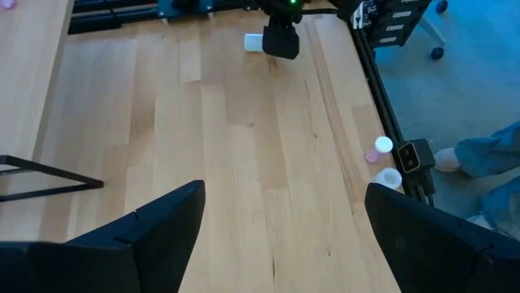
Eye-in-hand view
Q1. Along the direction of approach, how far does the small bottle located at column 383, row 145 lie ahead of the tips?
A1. It's 284 millimeters.

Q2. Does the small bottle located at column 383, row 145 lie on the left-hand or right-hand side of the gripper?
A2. Easy: right.

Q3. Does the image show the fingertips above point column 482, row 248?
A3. Yes.

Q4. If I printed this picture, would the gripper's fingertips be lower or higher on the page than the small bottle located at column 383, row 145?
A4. In the picture, the gripper's fingertips appear lower than the small bottle located at column 383, row 145.

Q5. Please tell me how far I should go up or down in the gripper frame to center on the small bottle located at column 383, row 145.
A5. You'd move 77 millimeters down.

